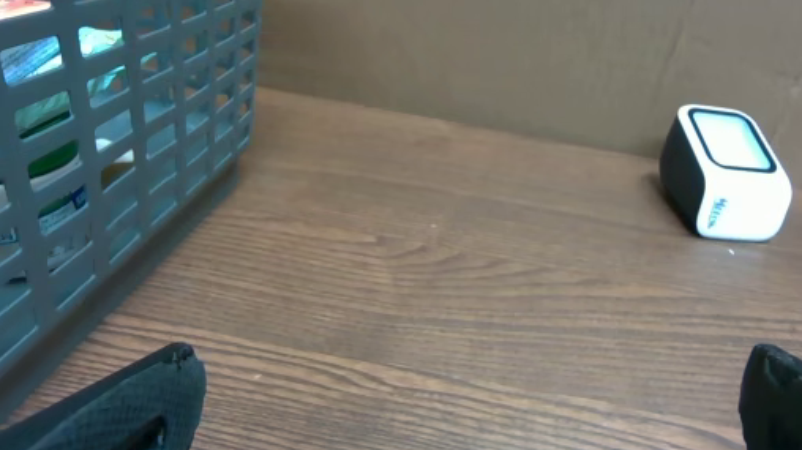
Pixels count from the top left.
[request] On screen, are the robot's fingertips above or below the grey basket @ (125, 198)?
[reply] below
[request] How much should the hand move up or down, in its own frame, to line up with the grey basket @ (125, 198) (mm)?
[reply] down 49
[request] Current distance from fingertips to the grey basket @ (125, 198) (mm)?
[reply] 250
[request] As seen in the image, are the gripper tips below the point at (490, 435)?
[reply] no
